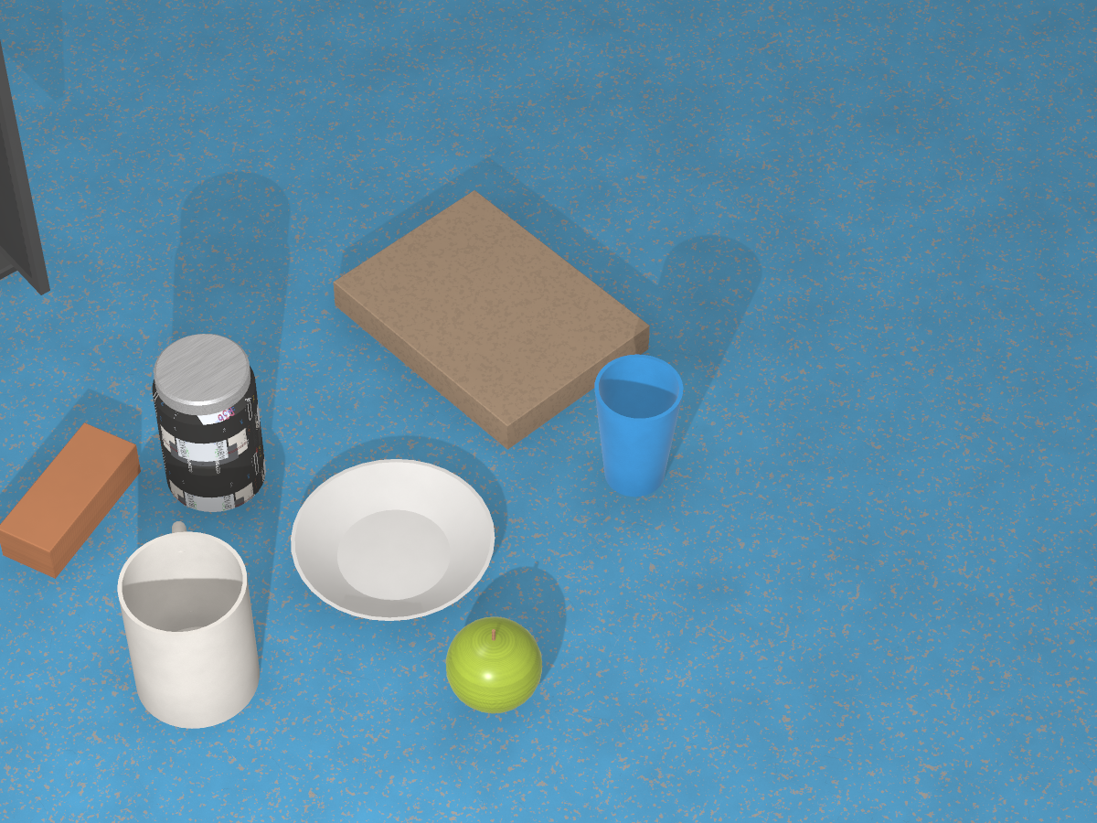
<question>In the actual world, the box located at <69, 500> is how far from the plate located at <392, 539>? Reply in plain English.</question>
<answer>The distance from the box located at <69, 500> to the plate located at <392, 539> is 0.24m.</answer>
<question>Range to the mug located at <186, 600>? Reply in plain English.</question>
<answer>The mug located at <186, 600> appears at a camera distance of 1.89m.</answer>
<question>Estimate the distance between the camera and the jar located at <208, 422>. Reply in plain English.</question>
<answer>The jar located at <208, 422> lies at roughly 1.90m from the camera.</answer>
<question>Based on this photo, what's the distance between the mug located at <186, 600> and the jar located at <208, 422>? Reply in plain English.</question>
<answer>The distance from the mug located at <186, 600> to the jar located at <208, 422> is 0.13m.</answer>
<question>Estimate depth: the box located at <69, 500>. Reply in plain English.</question>
<answer>The camera is separated from the box located at <69, 500> by 1.95m.</answer>
